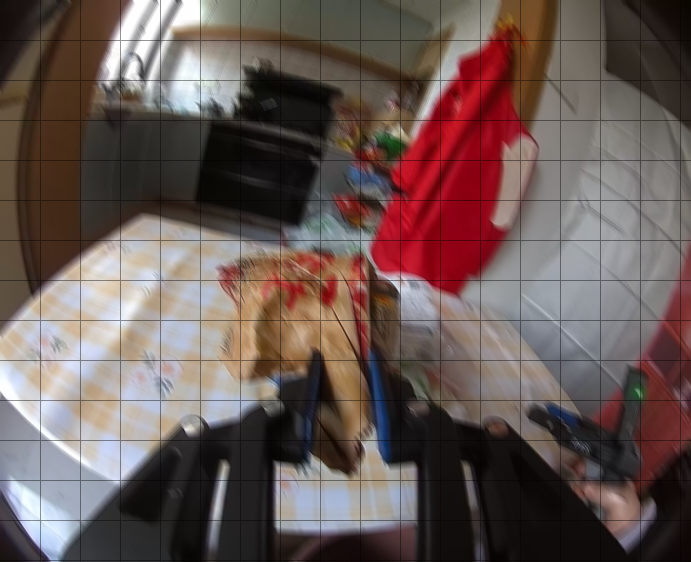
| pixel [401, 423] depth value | 7.2cm. |
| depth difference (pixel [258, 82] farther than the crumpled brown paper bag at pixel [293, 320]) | 157.5cm. |
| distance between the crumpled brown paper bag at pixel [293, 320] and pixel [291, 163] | 192.3cm. |
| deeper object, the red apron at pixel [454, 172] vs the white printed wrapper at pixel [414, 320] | The red apron. |
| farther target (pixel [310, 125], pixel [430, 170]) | Pixel [310, 125]. |
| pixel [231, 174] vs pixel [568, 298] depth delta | 106.6cm. |
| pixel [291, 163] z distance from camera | 179.3cm. |
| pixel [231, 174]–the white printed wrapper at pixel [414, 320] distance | 192.6cm. |
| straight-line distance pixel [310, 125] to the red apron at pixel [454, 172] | 189.7cm. |
